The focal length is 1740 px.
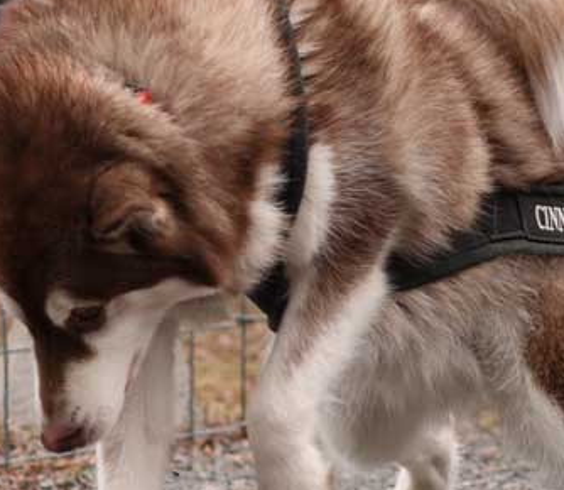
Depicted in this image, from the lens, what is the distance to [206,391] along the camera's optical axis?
5.02 metres

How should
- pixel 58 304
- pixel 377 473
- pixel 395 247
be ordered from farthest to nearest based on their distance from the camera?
pixel 377 473 > pixel 395 247 > pixel 58 304

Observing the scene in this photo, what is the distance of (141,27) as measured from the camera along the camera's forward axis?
2.57 meters

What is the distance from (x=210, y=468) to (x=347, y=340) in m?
1.75

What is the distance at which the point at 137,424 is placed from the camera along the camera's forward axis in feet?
9.36

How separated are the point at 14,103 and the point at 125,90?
158mm

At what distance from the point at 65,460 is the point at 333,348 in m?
1.89

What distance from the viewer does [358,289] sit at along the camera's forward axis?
279 cm

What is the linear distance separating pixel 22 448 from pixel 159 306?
2.02 meters

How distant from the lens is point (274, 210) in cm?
262

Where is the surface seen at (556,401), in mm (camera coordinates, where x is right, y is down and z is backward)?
(486, 277, -3078)

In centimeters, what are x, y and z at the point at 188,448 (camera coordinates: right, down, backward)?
(-25, 54, -467)

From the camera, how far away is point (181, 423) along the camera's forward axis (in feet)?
15.4

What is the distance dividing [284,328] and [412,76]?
475 millimetres

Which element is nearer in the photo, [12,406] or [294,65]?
[294,65]

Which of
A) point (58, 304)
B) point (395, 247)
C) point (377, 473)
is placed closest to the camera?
point (58, 304)

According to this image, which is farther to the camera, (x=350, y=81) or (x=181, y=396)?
(x=181, y=396)

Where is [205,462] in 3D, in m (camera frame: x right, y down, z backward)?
(-0.20, 0.56, -4.53)

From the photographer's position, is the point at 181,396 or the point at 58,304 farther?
the point at 181,396

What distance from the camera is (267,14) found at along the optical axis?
8.89 feet

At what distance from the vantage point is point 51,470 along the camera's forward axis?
14.4ft

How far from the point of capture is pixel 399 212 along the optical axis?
2.85 m

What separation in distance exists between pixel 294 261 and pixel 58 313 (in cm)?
46
